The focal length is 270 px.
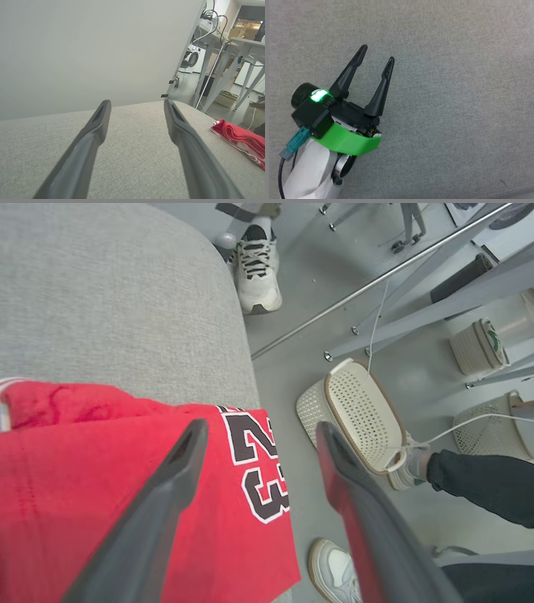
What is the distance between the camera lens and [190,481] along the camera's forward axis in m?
0.085

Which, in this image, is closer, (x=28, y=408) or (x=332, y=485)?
(x=332, y=485)

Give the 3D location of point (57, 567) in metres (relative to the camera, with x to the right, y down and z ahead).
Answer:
(-0.096, 0.076, 0.115)

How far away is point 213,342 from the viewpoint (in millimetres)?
260

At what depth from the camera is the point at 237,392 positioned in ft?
0.866

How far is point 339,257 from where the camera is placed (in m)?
1.380

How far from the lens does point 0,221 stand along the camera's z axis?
0.170 meters

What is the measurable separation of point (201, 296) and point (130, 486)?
0.648 ft

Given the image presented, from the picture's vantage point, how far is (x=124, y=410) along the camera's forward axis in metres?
0.157

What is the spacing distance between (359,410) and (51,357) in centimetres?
88.8

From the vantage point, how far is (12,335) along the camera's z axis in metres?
0.155

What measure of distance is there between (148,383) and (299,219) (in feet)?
4.687

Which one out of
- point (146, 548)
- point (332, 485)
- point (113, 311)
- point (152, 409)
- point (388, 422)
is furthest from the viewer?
point (388, 422)

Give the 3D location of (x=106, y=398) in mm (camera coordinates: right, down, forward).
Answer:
(-92, -2, 150)

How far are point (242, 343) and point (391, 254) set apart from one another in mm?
1848

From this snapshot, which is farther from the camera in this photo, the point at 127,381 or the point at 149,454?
the point at 127,381

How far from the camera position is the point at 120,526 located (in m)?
0.062

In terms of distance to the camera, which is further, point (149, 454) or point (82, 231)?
point (82, 231)

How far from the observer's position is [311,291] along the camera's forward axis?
1.176 metres

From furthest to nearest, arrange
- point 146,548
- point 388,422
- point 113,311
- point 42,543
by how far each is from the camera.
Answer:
point 388,422
point 113,311
point 42,543
point 146,548

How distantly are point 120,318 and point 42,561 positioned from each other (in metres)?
0.166

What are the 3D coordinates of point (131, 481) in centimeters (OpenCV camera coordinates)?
(-7.5, 4.3, 14.6)

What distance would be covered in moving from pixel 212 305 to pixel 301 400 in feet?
2.187
